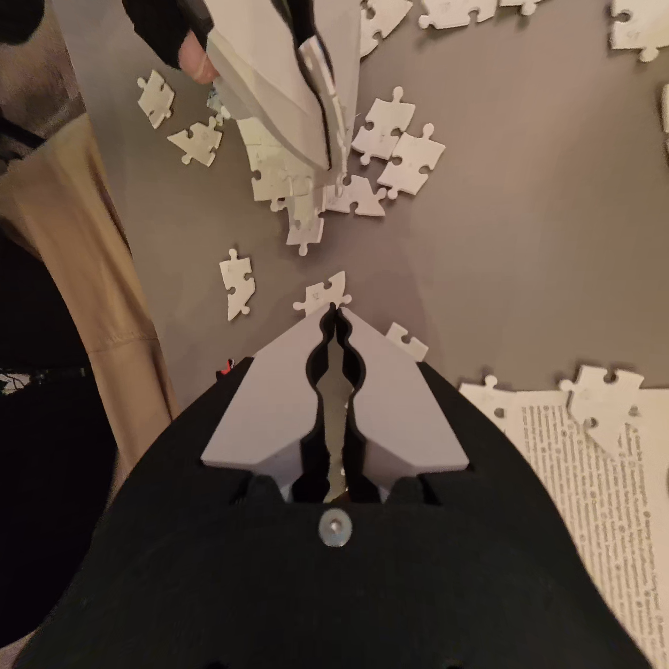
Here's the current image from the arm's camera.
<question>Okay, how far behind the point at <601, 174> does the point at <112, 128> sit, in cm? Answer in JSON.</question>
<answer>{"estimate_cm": 8.8}</answer>
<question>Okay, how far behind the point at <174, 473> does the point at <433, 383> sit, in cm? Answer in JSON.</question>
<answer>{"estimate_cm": 2.5}</answer>
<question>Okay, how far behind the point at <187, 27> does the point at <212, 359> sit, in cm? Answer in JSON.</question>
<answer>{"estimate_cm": 9.8}</answer>
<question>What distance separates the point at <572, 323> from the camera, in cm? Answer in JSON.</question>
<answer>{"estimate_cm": 13.8}</answer>
